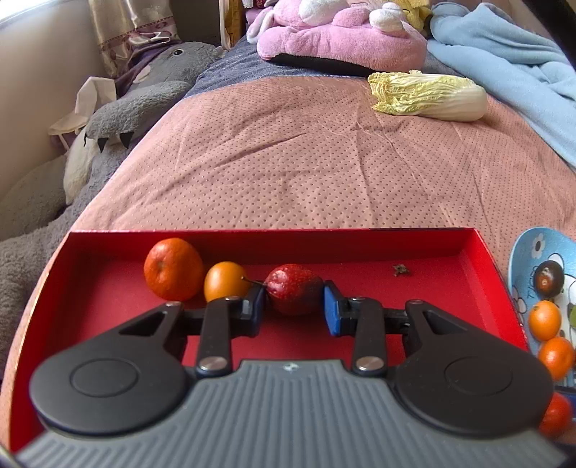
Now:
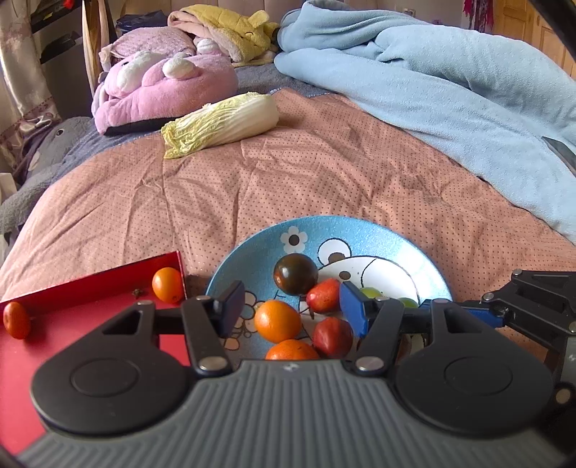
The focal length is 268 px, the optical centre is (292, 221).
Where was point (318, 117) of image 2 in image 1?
[512, 127]
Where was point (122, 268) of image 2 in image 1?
[413, 232]
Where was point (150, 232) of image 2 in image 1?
[400, 190]
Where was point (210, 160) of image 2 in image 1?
[432, 131]
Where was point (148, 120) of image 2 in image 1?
[340, 61]
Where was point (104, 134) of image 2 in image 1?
[268, 60]
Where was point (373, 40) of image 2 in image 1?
[539, 66]
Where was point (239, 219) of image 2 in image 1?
[485, 208]
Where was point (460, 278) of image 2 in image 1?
out of view
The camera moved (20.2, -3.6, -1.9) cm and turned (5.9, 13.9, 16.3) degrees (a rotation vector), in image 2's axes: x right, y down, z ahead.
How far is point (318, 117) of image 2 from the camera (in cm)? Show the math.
In image 1: (512, 127)
Lens distortion: too large to triangulate
Depth ≈ 46.0 cm
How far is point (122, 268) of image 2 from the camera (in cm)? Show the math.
In image 1: (413, 232)
Lens distortion: too large to triangulate
Depth ≈ 21.2 cm
